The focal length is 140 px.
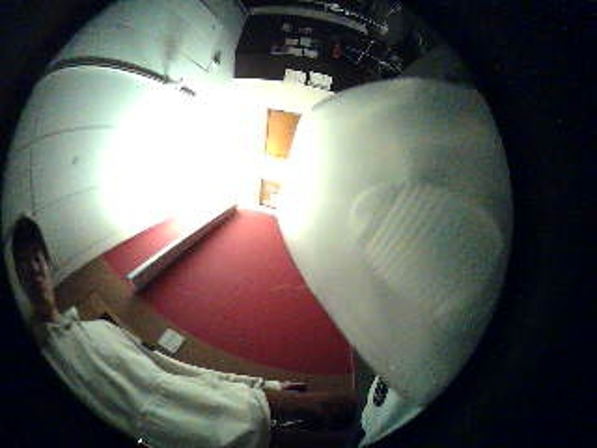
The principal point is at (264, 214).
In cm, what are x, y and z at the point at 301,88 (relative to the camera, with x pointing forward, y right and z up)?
(219.1, 70.8, 246.1)

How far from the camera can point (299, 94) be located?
2.276 metres

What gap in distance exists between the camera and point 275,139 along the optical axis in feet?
10.064

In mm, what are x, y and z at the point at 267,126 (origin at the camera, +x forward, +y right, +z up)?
(2895, 61, 1965)

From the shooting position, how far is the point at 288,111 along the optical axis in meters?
2.557

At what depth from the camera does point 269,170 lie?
3.657m

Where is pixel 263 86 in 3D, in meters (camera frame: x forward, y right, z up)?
(2.309, -0.021, 2.592)

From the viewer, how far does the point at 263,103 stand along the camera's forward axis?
2546mm

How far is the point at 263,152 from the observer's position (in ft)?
10.810

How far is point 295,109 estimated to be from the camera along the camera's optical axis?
2.496 metres

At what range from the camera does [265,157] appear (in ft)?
11.214

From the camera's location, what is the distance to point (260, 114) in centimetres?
272.0
